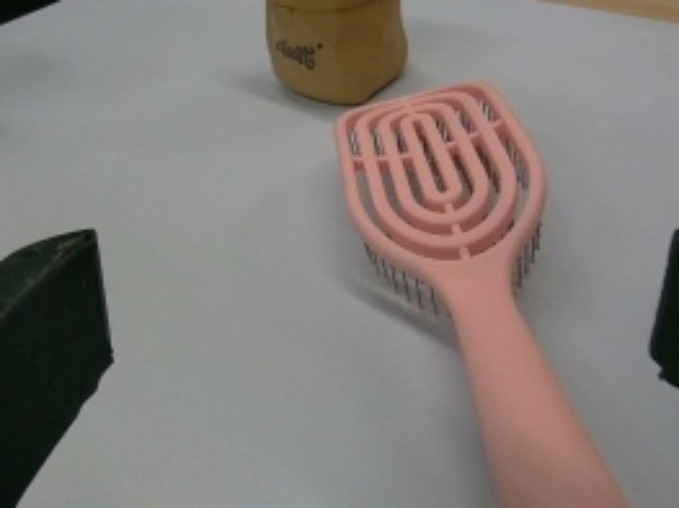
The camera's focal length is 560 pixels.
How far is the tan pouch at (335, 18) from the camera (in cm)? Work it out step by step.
Physical size ≈ 7.3 cm
Opposite edges: (268, 25), (399, 12)
Size in the image = √((399 - 268)² + (25 - 12)²) = 132 px
Distance = focal length · physical size / size in the image = 560 · 7.3 / 132 = 31.0 cm
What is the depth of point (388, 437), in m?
0.170
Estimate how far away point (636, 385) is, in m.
0.169
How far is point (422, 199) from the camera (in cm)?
21.0
